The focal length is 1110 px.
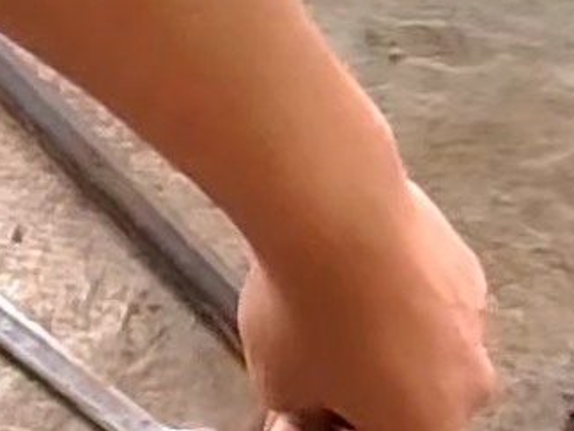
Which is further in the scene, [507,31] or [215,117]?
[507,31]

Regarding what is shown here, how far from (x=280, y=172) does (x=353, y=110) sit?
25 mm

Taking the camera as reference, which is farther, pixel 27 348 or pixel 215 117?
pixel 27 348

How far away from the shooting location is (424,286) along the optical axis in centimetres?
33.2

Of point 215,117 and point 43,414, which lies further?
point 43,414

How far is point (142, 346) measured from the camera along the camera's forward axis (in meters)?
0.507

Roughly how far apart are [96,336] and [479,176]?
0.196 m

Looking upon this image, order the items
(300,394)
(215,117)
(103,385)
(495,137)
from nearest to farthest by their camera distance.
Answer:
(215,117) < (300,394) < (103,385) < (495,137)

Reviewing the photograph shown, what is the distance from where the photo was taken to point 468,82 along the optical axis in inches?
21.85

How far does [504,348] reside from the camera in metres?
0.523

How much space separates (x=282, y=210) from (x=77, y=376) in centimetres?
23.2

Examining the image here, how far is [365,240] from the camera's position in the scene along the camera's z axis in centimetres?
30.9

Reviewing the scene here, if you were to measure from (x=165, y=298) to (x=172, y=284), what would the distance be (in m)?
0.010

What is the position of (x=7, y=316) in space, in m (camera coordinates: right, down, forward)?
(-0.128, 0.047, 0.503)

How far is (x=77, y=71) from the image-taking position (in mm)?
258

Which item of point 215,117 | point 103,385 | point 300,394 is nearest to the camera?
point 215,117

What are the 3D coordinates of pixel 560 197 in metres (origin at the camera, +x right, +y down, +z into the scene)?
(0.129, -0.009, 0.543)

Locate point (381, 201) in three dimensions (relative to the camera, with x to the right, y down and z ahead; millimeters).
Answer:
(25, -4, 306)

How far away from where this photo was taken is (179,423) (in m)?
0.502

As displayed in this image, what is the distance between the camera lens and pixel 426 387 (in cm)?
35.0

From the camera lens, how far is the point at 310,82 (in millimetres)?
273

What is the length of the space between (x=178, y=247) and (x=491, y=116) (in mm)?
169

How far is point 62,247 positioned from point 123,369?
0.211ft
